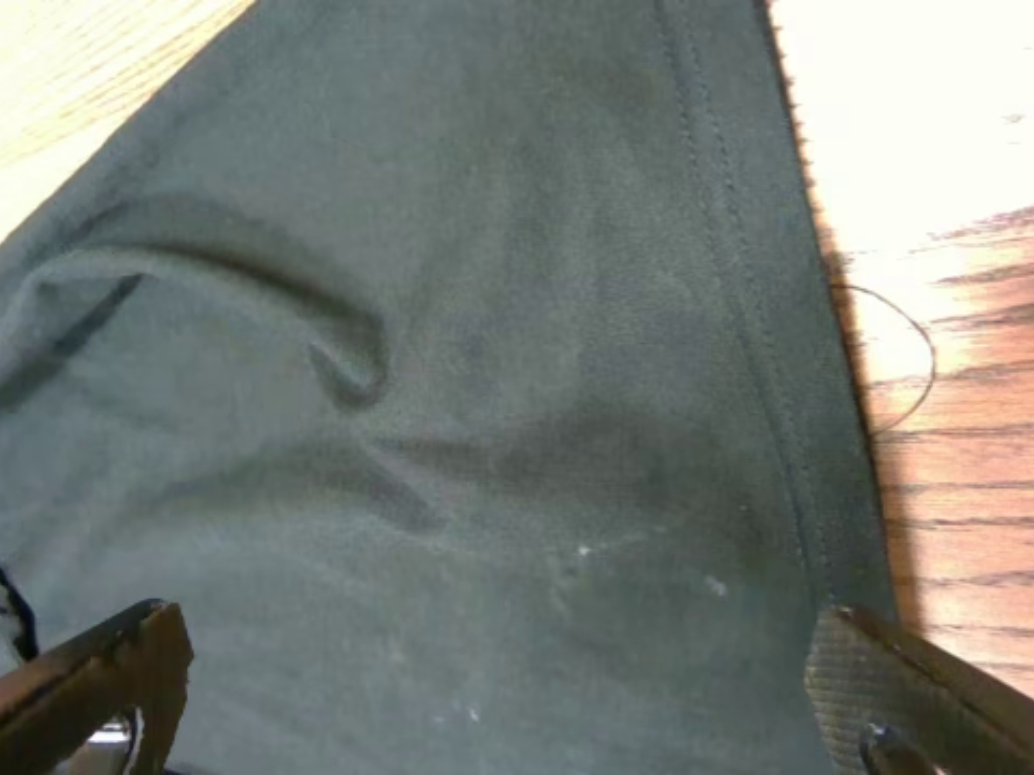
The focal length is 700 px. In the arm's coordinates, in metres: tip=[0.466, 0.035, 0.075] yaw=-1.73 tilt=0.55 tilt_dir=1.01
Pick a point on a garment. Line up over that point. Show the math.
Garment: pixel (378, 386)
Spot straight below the gripper: (669, 466)
Gap right in the picture ≈ -0.088 m
Gap up in the picture ≈ 0.009 m
Picture right, in the arm's axes = (cos(yaw), sin(yaw)) = (cos(-1.73), sin(-1.73)) = (-0.159, -0.987)
Picture up, in the arm's axes = (-sin(yaw), cos(yaw)) = (0.987, -0.159)
Move = gap right × picture right + gap up × picture up = -0.088 × (-0.159, -0.987) + 0.009 × (0.987, -0.159) = (0.023, 0.085) m
New position = tip + move = (0.466, 0.035) + (0.023, 0.085) = (0.489, 0.120) m
Length of the move = √(0.023² + 0.085²) = 0.088 m
Lined up before the move (within 0.02 m)? 0.088 ≥ 0.02, so no
